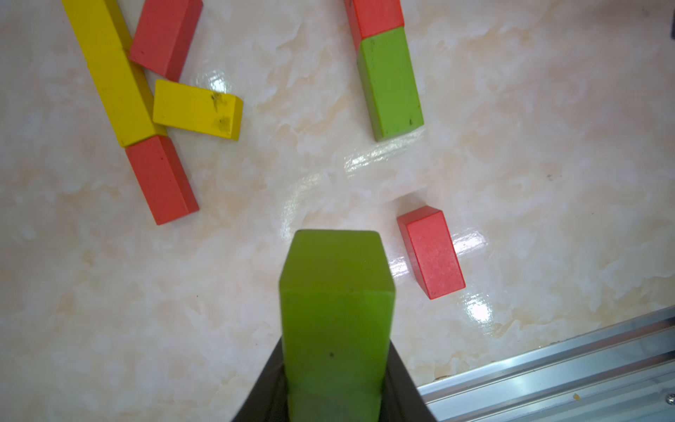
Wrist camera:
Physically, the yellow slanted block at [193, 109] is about 6 cm in length.
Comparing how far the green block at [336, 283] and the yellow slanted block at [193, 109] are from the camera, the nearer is the green block.
